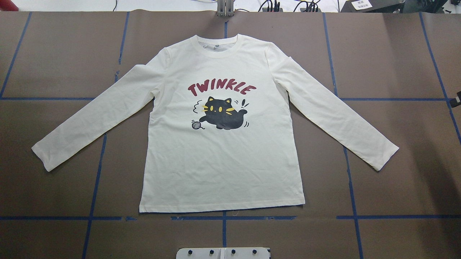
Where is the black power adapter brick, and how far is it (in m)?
(386, 6), 1.123 m
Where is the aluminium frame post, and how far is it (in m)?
(225, 8), 0.993 m
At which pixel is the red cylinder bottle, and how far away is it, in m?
(5, 5), 1.110 m
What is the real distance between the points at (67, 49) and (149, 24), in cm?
32.6
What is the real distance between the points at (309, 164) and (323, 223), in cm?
17.9
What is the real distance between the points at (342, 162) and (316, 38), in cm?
50.3
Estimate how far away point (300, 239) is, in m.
0.739
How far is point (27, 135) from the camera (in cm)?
84.5
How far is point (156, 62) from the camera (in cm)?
94.5
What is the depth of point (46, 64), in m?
0.939
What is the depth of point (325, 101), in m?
0.899
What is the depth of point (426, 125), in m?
0.873
